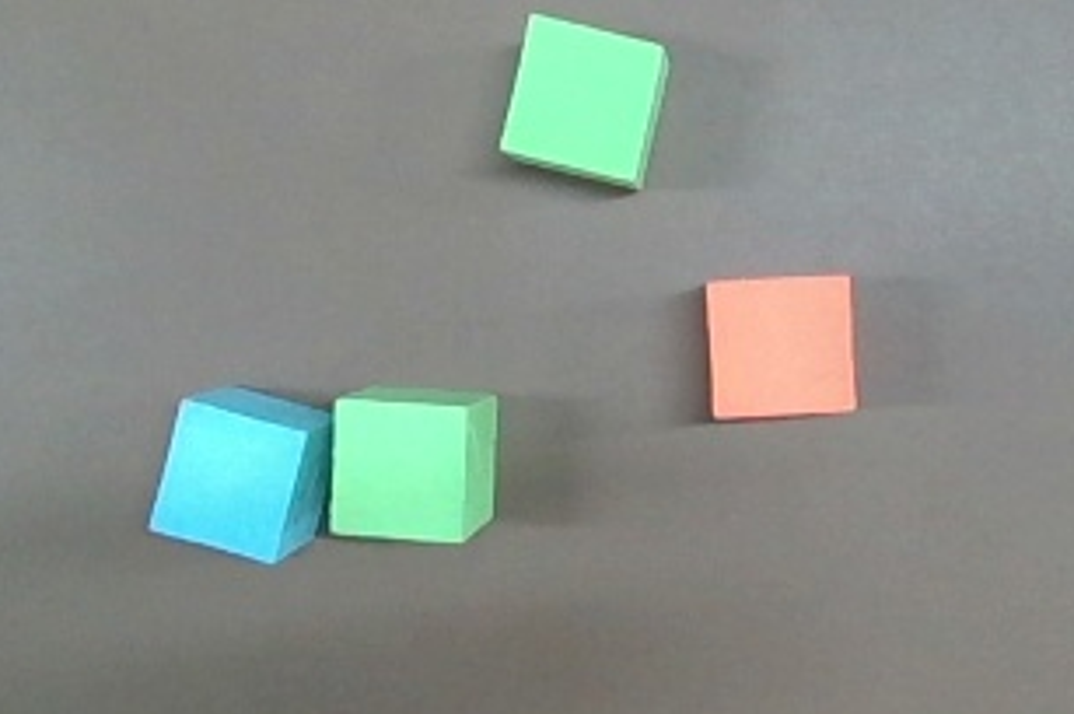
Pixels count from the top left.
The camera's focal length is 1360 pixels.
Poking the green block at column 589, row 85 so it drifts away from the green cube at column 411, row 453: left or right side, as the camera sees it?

left

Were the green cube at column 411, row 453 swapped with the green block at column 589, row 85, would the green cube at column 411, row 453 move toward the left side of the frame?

no

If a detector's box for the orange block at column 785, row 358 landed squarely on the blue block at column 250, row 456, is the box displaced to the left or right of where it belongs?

left

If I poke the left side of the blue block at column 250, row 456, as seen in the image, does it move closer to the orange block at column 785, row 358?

yes

